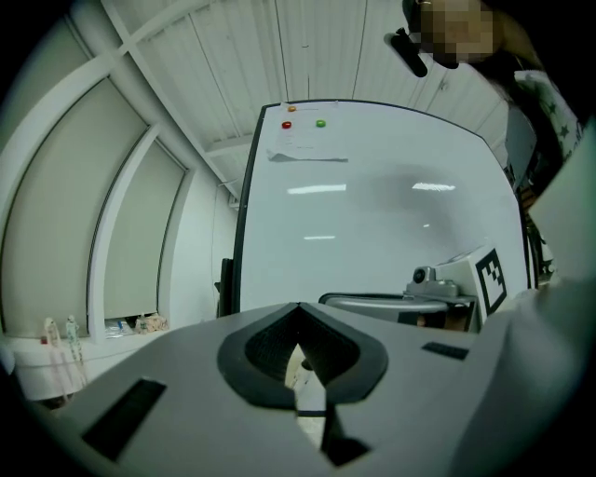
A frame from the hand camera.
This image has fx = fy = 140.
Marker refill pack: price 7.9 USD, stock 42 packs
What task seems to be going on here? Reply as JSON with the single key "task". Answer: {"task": "unclear; the gripper's jaws are near a small pale object, possibly to hold it"}
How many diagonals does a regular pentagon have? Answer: A regular pentagon has five diagonals.
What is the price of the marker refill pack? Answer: 7.9 USD
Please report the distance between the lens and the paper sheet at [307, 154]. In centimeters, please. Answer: roughly 31.5 cm
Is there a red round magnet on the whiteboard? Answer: Yes, near its top left.
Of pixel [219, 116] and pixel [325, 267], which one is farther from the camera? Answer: pixel [219, 116]
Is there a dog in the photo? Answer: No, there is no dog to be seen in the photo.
